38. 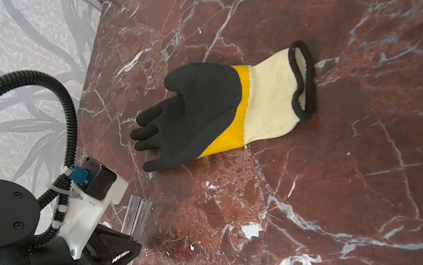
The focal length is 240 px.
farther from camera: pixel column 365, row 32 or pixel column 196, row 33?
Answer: Pixel column 196, row 33.
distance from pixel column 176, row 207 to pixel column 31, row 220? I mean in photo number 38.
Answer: 17.8 centimetres.
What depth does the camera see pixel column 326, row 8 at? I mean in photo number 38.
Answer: 26.1 centimetres.
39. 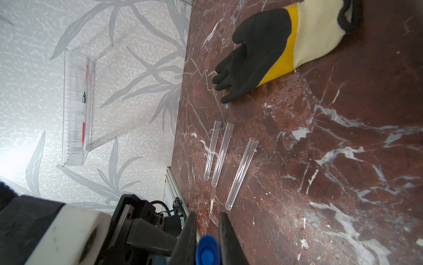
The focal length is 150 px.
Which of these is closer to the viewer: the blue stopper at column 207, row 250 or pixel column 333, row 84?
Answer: The blue stopper at column 207, row 250.
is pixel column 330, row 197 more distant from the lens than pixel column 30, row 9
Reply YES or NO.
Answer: NO.
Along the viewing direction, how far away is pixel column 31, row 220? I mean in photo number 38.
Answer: 15.2 centimetres.
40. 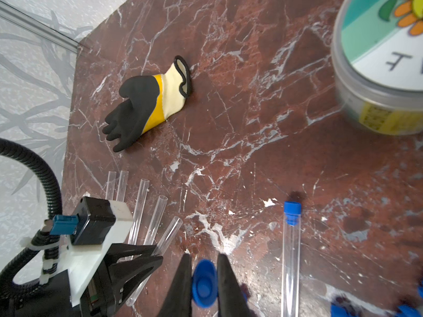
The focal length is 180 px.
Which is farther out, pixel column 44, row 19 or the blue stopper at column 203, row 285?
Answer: Pixel column 44, row 19.
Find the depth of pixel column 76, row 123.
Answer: 55.5 centimetres.
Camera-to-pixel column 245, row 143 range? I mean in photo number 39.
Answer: 27.8 centimetres.
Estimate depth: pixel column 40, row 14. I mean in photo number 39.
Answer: 46.5 centimetres.
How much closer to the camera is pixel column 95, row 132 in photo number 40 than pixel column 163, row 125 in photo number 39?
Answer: 24.9 centimetres.
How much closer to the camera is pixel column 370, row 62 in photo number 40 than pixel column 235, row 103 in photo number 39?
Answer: 21.3 centimetres.
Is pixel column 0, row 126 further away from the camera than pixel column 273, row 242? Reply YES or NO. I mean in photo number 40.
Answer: YES.
